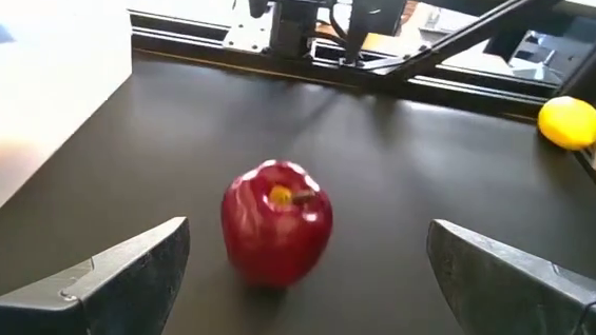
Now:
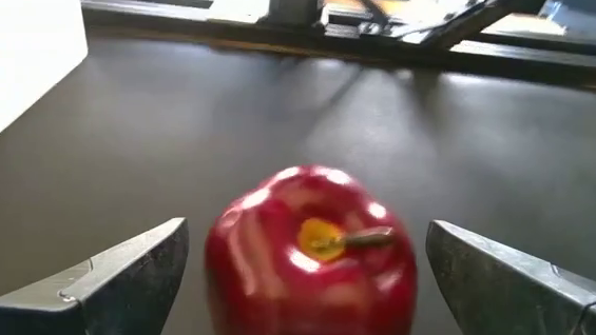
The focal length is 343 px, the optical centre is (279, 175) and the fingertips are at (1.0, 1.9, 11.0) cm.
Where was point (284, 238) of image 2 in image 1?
[263, 195]
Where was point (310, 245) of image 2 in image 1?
[276, 199]
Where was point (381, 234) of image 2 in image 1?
[310, 195]
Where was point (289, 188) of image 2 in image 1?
[268, 170]
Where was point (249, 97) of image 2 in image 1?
[250, 111]
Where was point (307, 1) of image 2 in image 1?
[299, 38]
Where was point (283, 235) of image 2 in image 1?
[263, 193]
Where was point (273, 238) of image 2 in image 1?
[258, 195]
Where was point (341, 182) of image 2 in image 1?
[299, 170]
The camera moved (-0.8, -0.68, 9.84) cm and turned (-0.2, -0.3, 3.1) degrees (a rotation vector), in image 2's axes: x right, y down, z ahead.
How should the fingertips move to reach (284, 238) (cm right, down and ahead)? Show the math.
Match in image 1: (263, 195)
Lens distortion: small
Without the rotation = (263, 195) rotated by (0.2, 0.3, -3.1) degrees = (266, 195)
Parallax in y = 195 - 238 = -43 px
Pixels from centre = 195 - 175 = 20 px
Depth = (focal length × move down - pixels from centre × move ahead) / parallax = (343 × (-0.68) - 20 × 9.84) / (-43) = (-233.24 - 196.8) / (-43) = -430.04 / (-43) = 10.0 cm
Right of the camera = (x - centre x) × depth / focal length = (284 - 279) × 10.0 / 343 = 0.1 cm
Down from the camera = (y - centre y) × depth / focal length = (238 - 175) × 10.0 / 343 = 1.8 cm
Offset = (right, down, depth) - fingertips = (0.1, 1.8, 10.0) - (1.0, 1.9, 11.0) = (-0.9, -0.1, -1.0) cm
If I closed now, would that point be between the fingertips? yes
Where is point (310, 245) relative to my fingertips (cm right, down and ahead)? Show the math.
Match in image 1: (276, 199)
Lens distortion: small
Without the rotation = (276, 199) rotated by (0.2, 0.3, -3.1) degrees = (279, 198)
Parallax in y = 198 - 245 = -47 px
Pixels from centre = 198 - 175 = 23 px
Depth = (focal length × move down - pixels from centre × move ahead) / parallax = (343 × (-0.68) - 23 × 9.84) / (-47) = (-233.24 - 226.32) / (-47) = -459.56 / (-47) = 9.8 cm
Right of the camera = (x - centre x) × depth / focal length = (310 - 279) × 9.8 / 343 = 0.9 cm
Down from the camera = (y - centre y) × depth / focal length = (245 - 175) × 9.8 / 343 = 2.0 cm
Offset = (right, down, depth) - fingertips = (0.9, 2.0, 9.8) - (1.0, 1.9, 11.0) = (-0.1, 0.1, -1.2) cm
If I closed now, would that point be between the fingertips? yes
